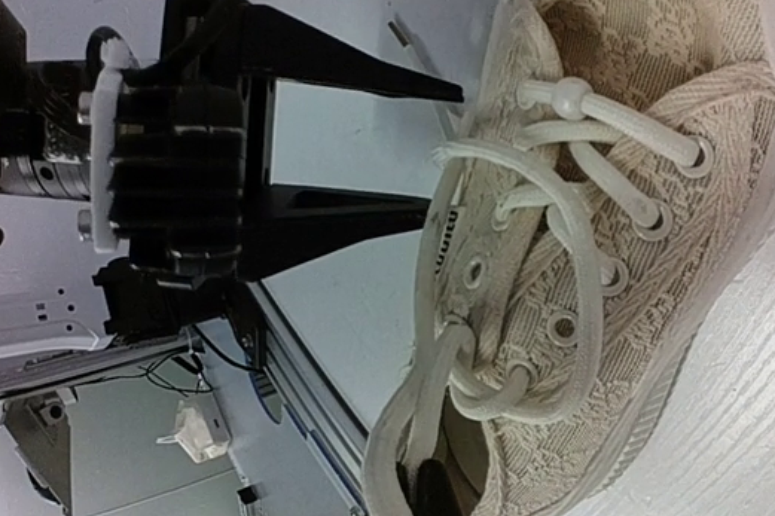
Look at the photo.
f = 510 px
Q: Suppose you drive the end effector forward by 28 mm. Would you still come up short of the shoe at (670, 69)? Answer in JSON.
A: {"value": true}
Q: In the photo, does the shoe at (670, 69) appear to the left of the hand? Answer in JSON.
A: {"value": false}
